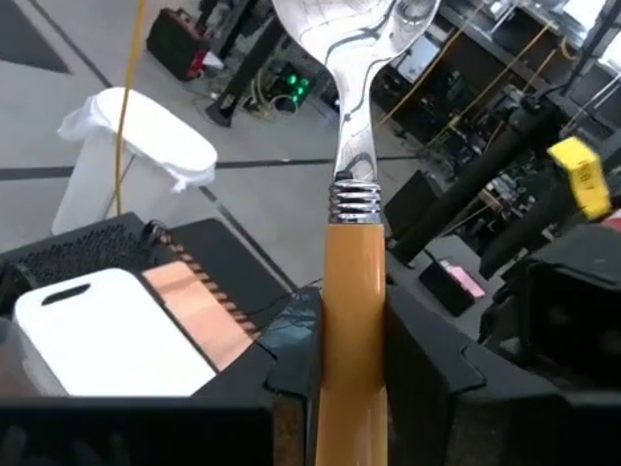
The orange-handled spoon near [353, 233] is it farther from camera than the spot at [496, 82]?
no
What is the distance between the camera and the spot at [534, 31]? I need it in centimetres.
464.3
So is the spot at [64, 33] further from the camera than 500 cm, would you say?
no
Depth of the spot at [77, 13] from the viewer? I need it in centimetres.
324.1
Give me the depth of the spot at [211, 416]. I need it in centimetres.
3.4
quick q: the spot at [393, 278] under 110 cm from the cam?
yes
